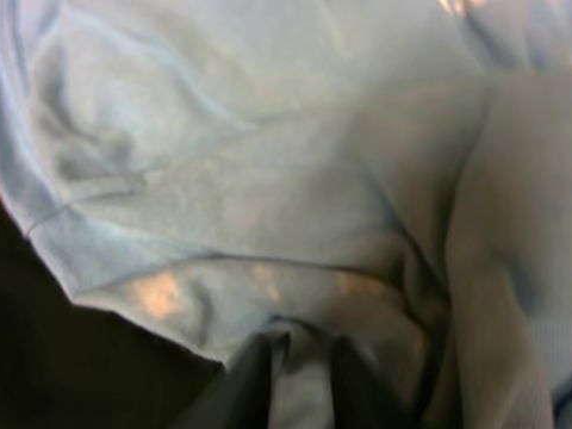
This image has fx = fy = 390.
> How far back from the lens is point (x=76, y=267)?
114 mm
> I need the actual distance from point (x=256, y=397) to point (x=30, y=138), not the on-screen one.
100 mm
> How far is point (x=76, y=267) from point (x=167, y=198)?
36 mm
